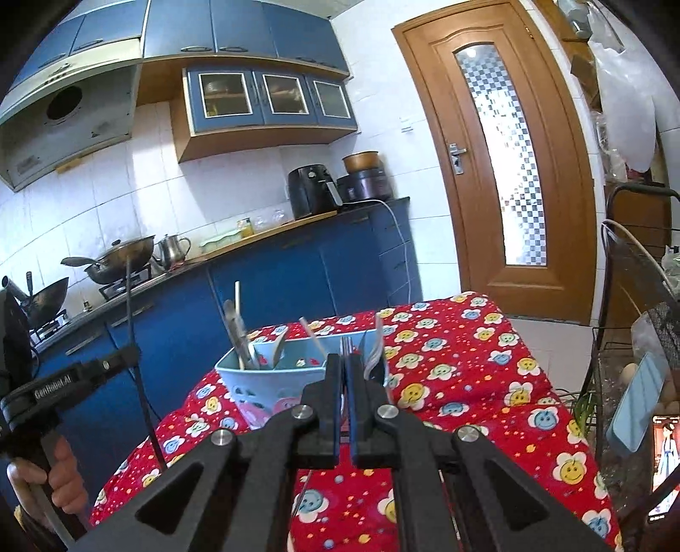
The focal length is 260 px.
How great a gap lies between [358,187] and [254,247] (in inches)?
32.52

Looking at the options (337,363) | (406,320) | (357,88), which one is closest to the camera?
(337,363)

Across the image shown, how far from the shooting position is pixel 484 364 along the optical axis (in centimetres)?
29.9

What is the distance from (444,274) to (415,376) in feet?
4.515

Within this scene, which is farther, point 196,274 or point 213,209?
point 213,209

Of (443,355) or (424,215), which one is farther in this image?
(424,215)

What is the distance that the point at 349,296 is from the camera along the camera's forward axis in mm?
1223

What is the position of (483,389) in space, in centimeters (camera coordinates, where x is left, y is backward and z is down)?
(-17.3, -26.8, 11.5)

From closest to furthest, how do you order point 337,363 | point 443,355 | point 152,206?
point 337,363 < point 443,355 < point 152,206

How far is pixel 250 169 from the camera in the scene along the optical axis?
131.1 cm

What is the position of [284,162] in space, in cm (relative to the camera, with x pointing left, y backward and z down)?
(35.2, -146.1, -83.0)

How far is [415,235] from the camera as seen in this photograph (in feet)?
5.213

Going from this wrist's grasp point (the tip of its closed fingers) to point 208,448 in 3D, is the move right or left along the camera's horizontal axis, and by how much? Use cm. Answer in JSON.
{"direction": "left", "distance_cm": 3.9}

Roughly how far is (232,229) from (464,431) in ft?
4.645

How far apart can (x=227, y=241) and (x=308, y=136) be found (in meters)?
0.824

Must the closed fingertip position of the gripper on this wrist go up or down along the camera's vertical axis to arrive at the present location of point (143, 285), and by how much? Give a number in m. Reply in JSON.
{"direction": "up", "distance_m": 0.065}

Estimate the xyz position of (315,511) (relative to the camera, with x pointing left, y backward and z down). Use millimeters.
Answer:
(23, -178, 199)

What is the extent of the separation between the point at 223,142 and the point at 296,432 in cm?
135.1

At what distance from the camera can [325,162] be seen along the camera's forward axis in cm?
168.8

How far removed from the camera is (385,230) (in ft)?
4.547

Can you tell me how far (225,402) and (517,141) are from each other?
1.549 metres

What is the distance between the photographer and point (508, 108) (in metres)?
0.860

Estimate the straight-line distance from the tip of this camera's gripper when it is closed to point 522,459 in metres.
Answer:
0.204

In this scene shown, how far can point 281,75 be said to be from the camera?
102.7 cm

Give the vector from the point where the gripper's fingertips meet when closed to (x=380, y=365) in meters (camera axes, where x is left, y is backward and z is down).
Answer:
(-0.041, -0.138, 0.038)

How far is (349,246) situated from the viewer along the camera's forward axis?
3.937 ft

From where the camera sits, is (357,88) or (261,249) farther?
(357,88)
